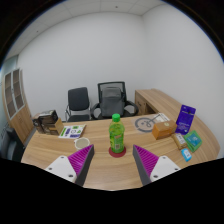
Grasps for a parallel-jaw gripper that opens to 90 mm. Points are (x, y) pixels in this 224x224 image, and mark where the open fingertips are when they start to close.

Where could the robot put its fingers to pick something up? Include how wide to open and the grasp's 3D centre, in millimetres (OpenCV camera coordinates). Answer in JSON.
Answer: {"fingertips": [[107, 124], [124, 123]], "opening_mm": 62, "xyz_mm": [13, 44, 315]}

